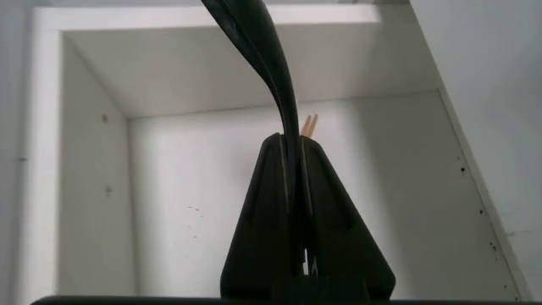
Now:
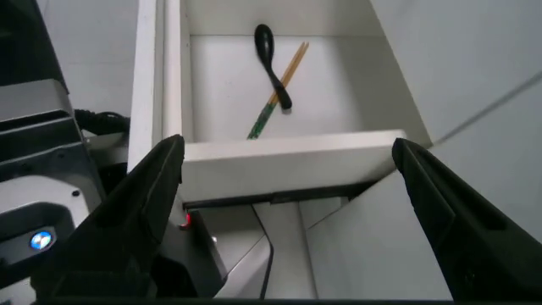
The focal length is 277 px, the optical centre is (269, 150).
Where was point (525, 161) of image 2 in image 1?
out of view
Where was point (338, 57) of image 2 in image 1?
[364, 135]
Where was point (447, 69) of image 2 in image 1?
out of view
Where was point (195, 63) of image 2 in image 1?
[135, 173]
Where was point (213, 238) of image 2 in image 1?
out of view
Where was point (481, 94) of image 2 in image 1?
out of view
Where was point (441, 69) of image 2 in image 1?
out of view
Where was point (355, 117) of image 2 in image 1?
[396, 253]
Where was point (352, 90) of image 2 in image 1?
[389, 198]
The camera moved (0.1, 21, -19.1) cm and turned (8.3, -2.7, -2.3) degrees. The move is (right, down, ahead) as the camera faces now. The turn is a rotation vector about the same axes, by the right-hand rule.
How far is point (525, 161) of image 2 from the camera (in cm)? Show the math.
Match in image 1: out of view, so can't triangulate
Depth: about 16.1 cm
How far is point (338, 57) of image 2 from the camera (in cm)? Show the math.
Match in image 1: (364, 135)
Lens distortion: small
With the camera's turn undone = (364, 135) rotated by (-8.3, 2.7, 2.3) degrees = (379, 179)
Disparity in y = 179 - 57 = 122 px
Pixels from centre = 179 - 150 = 29 px
Depth = (focal length * move down - pixels from centre * move ahead) / disparity = (277 * 21 - 29 * (-19.1)) / 122 = (5817 - (-553.9)) / 122 = 6370.9 / 122 = 52.2 cm
